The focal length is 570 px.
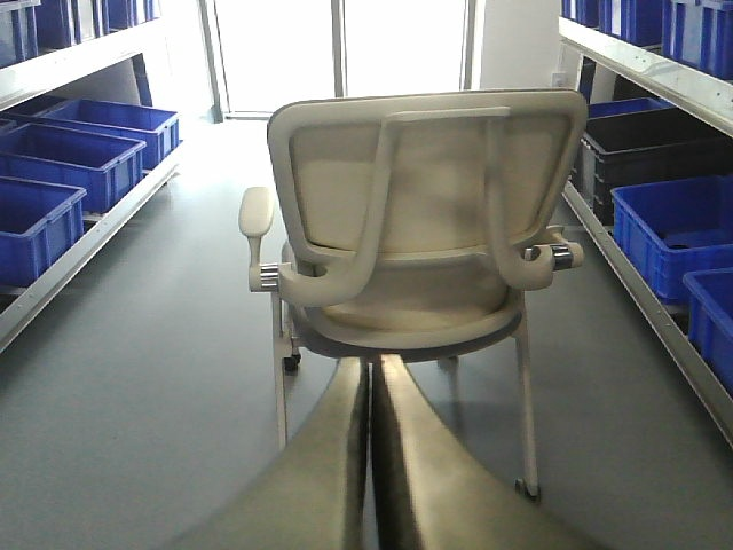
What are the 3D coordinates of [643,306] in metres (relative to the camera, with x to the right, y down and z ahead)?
(0.754, 0.131, 1.523)

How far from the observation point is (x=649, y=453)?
1298mm

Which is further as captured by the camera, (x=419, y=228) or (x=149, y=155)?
(x=149, y=155)

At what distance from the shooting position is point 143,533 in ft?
3.835

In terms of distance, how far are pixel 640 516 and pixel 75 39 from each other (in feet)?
6.702

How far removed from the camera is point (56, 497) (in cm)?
125.4

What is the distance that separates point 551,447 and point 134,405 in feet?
3.479

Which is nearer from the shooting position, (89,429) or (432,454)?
(432,454)

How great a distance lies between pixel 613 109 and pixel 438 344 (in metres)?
1.844

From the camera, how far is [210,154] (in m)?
3.362

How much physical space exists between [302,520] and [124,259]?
2368mm

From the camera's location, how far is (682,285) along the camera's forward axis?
1.387 m

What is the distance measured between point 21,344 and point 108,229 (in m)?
0.479

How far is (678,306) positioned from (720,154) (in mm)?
607

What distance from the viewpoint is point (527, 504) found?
6.7 centimetres

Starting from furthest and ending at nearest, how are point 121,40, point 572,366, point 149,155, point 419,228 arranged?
point 149,155 → point 121,40 → point 572,366 → point 419,228

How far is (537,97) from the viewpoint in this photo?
0.726 m

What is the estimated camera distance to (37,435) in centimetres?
142.5

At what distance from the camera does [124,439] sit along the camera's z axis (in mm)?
1403

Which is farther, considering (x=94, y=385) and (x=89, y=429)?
(x=94, y=385)

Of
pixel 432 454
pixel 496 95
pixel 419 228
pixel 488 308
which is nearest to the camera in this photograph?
pixel 432 454

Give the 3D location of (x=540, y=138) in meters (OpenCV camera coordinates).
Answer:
(0.248, -0.166, 0.789)

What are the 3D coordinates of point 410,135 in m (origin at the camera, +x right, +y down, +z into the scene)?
(0.063, -0.159, 0.737)
